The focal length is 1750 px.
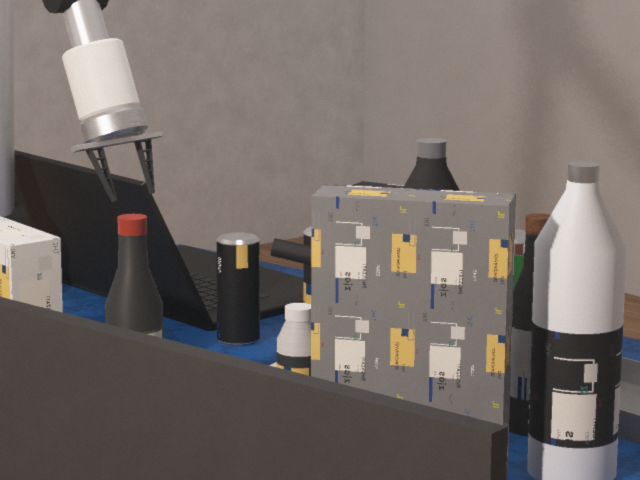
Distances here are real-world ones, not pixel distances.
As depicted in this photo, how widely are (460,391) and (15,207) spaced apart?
2.683ft

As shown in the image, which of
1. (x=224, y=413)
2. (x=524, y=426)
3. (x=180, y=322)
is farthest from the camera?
(x=180, y=322)

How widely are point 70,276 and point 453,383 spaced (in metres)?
0.898

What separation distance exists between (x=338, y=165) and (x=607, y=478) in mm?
4015

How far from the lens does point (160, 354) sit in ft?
4.585

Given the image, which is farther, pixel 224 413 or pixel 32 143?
pixel 32 143

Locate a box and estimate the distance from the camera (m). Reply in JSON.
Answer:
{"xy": [415, 295], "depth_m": 1.651}

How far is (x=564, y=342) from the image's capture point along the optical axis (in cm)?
167.0

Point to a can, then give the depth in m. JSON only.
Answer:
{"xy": [238, 289], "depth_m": 2.135}

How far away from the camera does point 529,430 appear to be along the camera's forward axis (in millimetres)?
1729

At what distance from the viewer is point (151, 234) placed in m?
2.164

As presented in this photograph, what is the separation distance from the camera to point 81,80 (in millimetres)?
1927

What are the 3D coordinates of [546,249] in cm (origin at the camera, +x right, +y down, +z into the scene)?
(21.5, 0.9, 166.5)

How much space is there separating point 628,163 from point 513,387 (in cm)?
314.9

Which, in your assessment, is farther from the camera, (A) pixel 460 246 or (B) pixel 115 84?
(B) pixel 115 84

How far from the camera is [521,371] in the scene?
6.000 feet

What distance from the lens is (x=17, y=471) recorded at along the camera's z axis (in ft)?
5.056

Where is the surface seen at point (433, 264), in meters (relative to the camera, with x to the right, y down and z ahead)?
(0.106, 0.023, 1.641)

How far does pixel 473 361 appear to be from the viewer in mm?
1653
